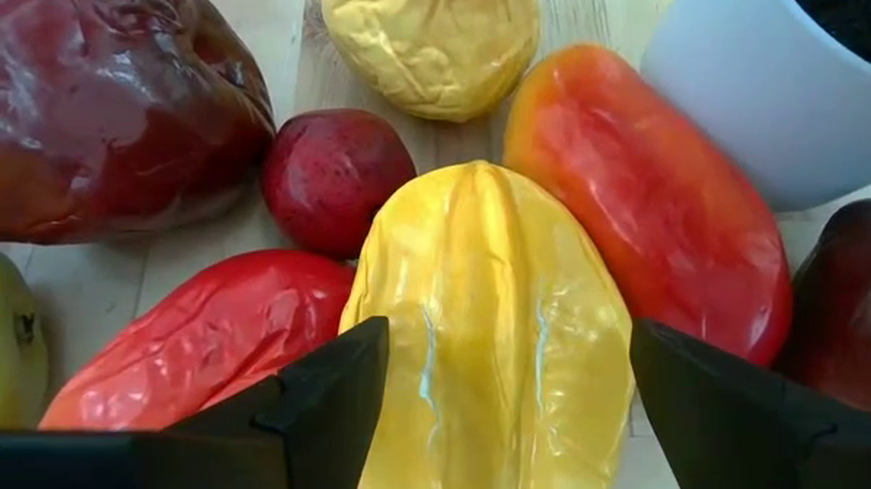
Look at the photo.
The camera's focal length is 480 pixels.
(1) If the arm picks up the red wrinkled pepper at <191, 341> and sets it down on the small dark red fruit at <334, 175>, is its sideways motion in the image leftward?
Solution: no
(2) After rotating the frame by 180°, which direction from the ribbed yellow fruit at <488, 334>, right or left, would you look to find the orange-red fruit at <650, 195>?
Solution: left
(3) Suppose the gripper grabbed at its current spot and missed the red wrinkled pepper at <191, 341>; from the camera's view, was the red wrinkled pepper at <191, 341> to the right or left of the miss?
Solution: left
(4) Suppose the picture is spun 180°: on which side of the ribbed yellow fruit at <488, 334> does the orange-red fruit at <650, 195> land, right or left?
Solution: left
